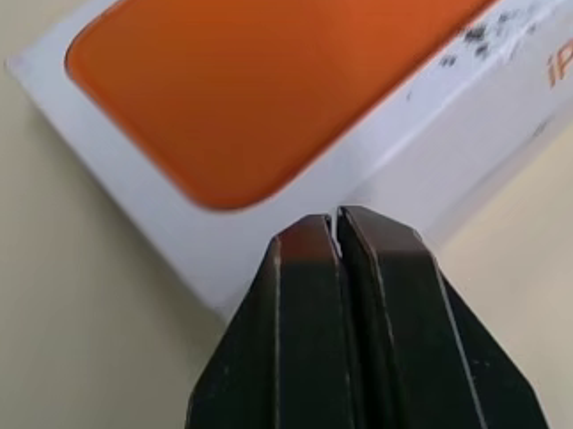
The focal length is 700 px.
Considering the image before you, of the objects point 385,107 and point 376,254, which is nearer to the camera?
point 376,254

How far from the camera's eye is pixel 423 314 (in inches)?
2.67

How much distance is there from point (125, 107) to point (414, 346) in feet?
0.261

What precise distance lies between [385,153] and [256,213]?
0.021 metres

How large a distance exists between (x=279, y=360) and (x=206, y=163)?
0.056 m

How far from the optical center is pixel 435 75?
0.359 ft

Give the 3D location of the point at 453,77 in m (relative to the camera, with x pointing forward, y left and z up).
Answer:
(0.109, -0.026, 0.022)

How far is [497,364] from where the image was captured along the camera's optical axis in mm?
66

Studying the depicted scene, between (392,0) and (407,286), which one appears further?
(392,0)

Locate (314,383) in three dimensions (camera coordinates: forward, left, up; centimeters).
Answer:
(6.1, -0.2, -1.5)

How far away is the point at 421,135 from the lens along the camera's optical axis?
4.21 inches

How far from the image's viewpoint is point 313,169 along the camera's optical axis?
0.349ft

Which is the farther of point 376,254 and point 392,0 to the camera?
point 392,0

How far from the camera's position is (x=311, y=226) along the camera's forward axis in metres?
0.087

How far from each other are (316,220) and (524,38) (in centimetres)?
4.9

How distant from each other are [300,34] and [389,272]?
65mm

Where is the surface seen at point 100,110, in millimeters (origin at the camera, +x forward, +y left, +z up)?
(126, 34, 19)

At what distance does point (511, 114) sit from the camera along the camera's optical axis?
12.1 centimetres

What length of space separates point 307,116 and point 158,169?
0.085 ft

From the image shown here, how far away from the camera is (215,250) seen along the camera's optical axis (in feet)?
0.345

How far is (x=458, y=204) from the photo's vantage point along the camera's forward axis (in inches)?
5.09
